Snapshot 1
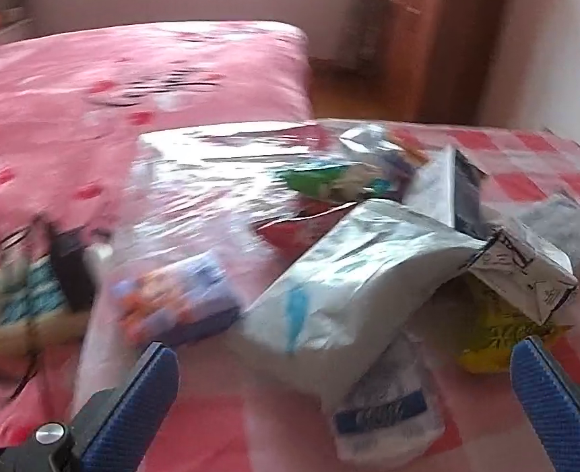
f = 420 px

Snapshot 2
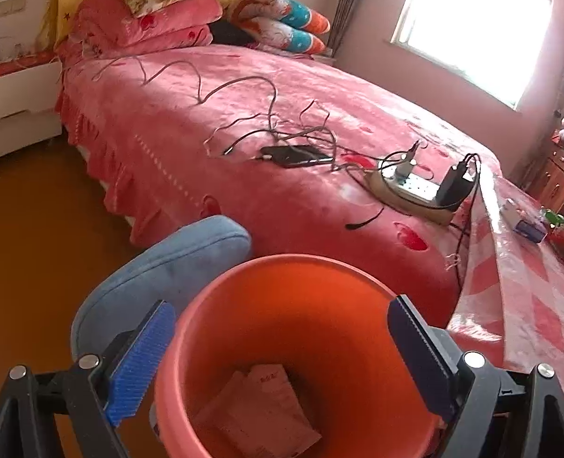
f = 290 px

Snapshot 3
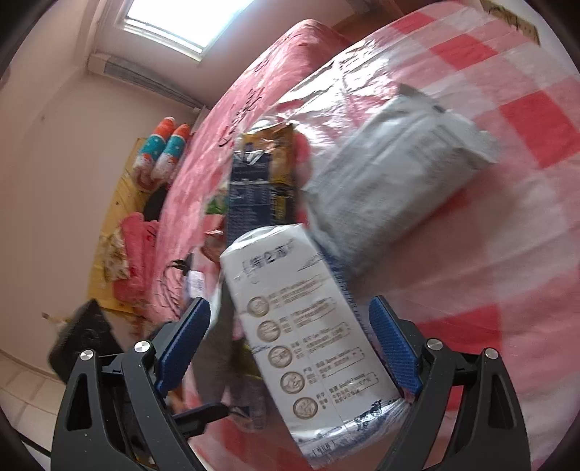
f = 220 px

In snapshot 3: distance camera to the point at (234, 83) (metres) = 1.40
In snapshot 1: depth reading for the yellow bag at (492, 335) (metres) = 0.23
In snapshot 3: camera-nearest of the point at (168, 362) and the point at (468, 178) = point at (168, 362)
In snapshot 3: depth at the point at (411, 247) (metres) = 0.13
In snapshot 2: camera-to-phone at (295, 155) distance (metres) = 0.49
